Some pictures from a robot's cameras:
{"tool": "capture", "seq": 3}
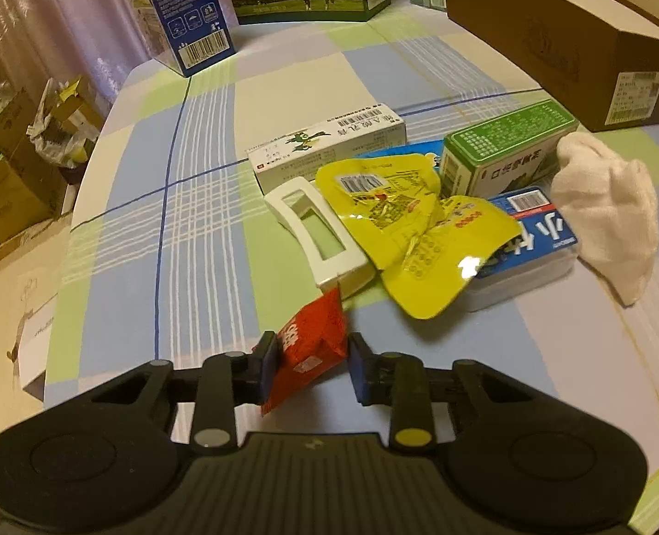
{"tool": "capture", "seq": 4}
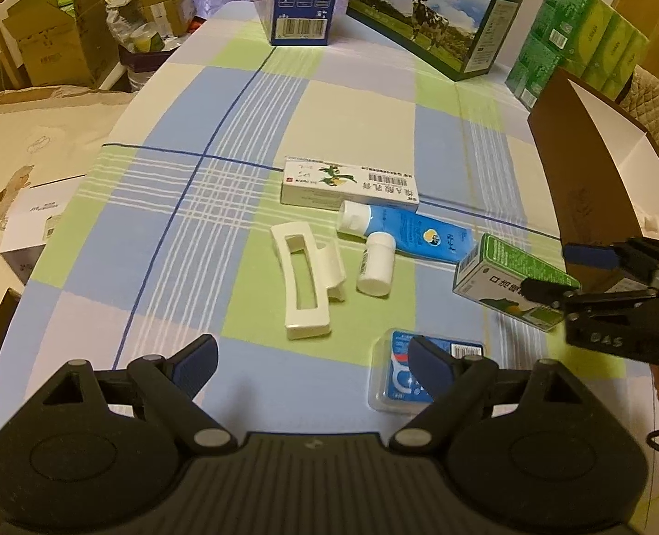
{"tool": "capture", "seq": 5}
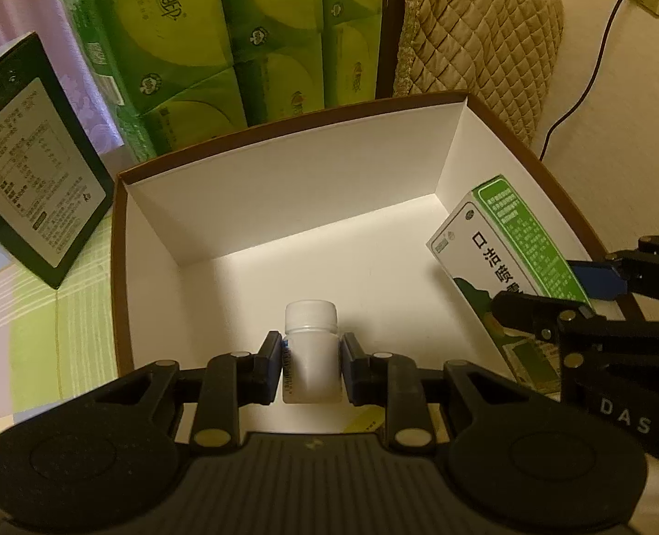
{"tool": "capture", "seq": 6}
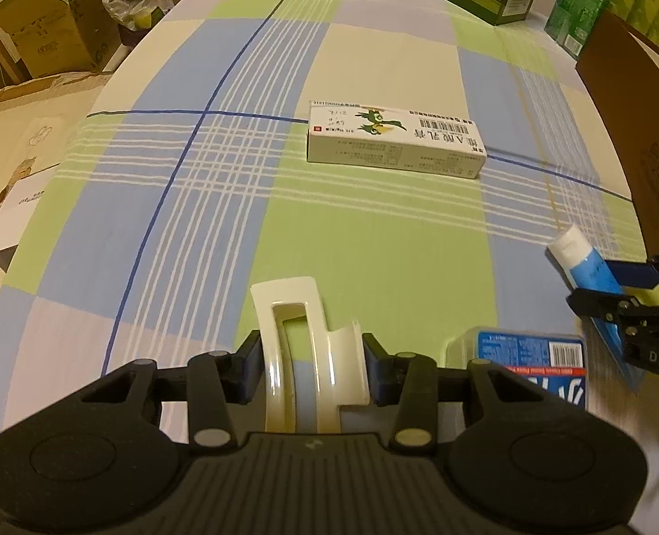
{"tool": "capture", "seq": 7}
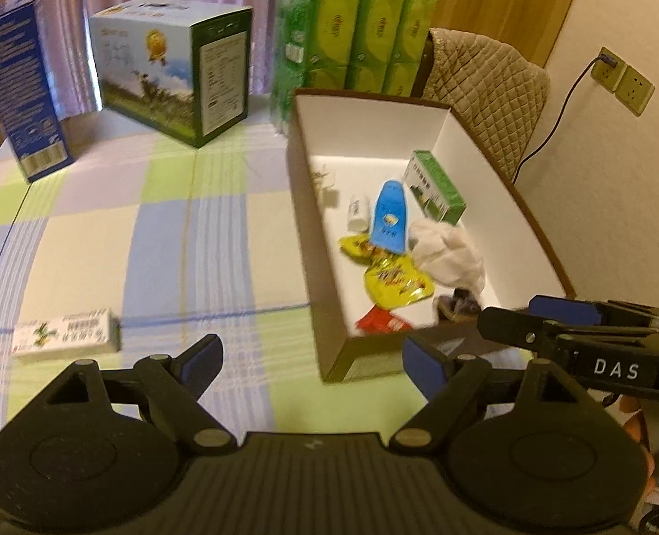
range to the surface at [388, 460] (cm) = 5.6
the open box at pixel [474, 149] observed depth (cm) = 41.3
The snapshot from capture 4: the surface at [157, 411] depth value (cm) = 6.7
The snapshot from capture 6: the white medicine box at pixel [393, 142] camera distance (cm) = 19.9
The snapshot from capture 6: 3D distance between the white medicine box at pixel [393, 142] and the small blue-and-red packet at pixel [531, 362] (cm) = 14.7
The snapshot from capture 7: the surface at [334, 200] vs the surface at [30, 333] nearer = surface at [30, 333]
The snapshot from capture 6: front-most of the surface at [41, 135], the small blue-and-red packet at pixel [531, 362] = small blue-and-red packet at pixel [531, 362]
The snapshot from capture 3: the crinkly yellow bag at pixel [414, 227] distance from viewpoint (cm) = 16.3
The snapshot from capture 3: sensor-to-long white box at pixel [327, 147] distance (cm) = 23.5
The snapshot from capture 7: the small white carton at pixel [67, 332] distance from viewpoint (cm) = 25.0
